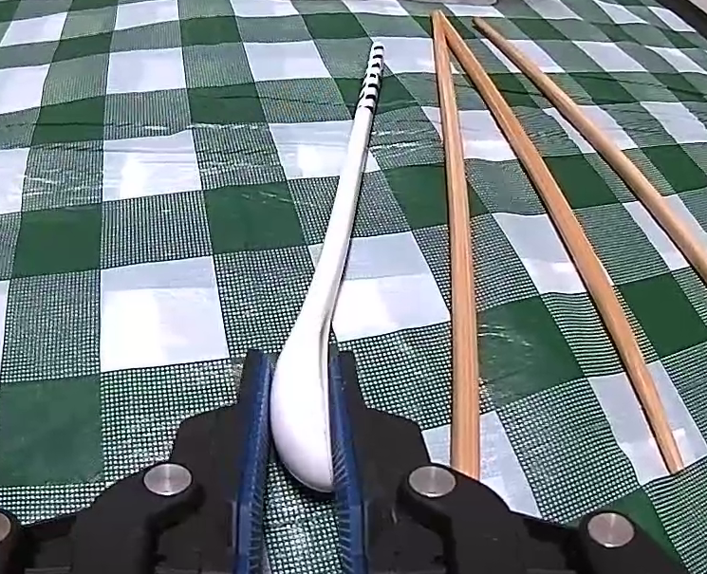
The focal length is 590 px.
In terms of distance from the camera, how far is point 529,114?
8.66 inches

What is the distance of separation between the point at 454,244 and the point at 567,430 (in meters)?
0.06

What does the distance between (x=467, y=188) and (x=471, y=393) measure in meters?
0.07

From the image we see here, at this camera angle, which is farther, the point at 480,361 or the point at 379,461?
the point at 480,361

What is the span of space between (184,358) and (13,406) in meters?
0.04

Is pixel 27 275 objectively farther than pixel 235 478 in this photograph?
Yes

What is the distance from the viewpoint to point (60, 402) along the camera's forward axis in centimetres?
12.0

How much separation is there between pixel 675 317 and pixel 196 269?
0.14 metres

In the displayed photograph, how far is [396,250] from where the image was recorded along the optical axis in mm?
164

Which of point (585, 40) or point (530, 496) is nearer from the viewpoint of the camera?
point (530, 496)

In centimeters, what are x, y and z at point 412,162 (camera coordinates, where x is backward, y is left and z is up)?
(-18.9, -2.0, 4.1)

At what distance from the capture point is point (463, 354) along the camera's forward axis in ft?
0.46

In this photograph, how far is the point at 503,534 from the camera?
7.3cm

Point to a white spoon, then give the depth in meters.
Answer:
(340, 250), 0.157 meters

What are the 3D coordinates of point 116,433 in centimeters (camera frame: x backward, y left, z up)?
(-11.9, 5.1, -3.3)

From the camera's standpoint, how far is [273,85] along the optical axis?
0.21 m

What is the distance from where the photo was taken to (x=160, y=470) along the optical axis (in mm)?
81

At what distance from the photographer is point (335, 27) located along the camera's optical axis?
24.7 cm
